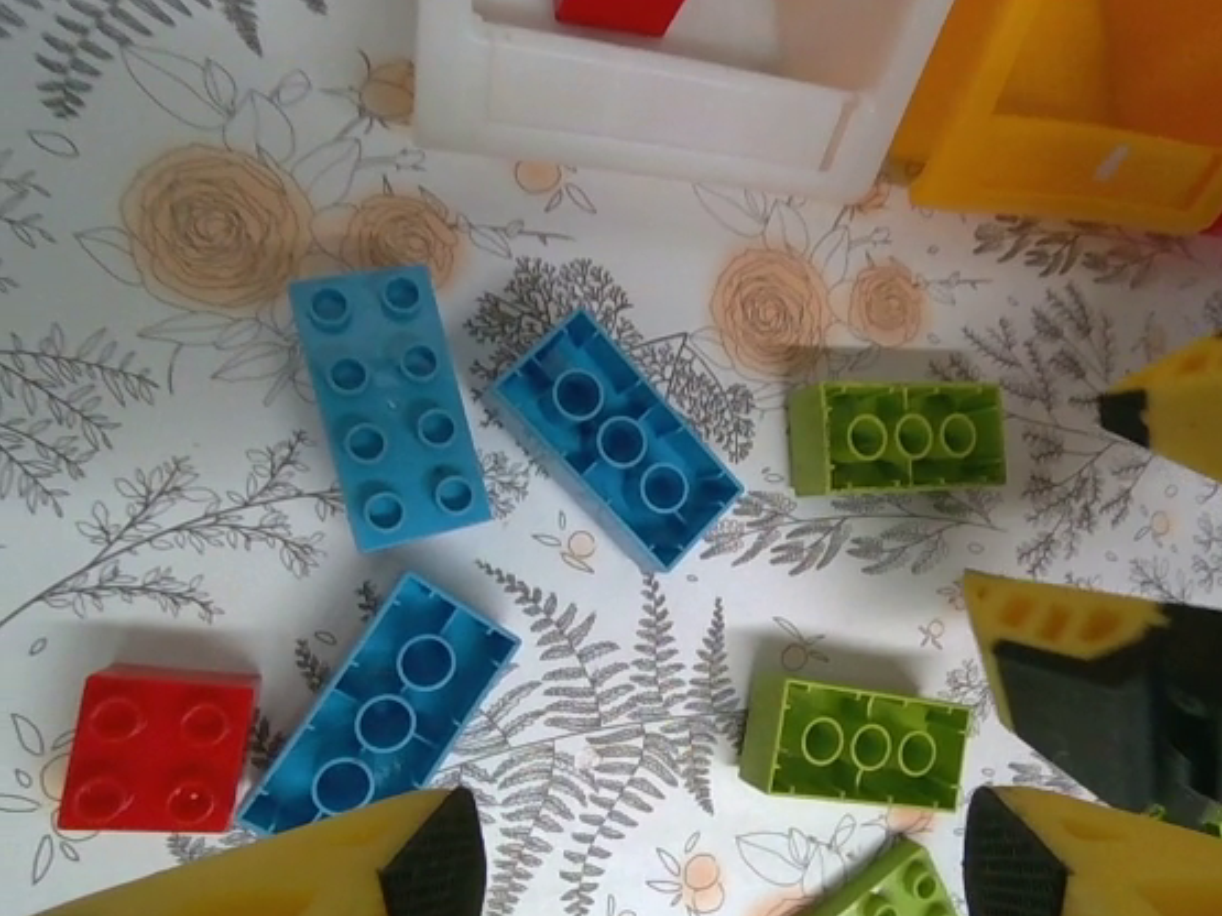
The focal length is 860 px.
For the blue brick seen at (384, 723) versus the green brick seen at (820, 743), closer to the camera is the blue brick.
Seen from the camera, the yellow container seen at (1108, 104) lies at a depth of 31 centimetres.
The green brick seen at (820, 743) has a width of 3 centimetres.
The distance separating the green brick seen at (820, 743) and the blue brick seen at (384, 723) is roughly 12 centimetres.
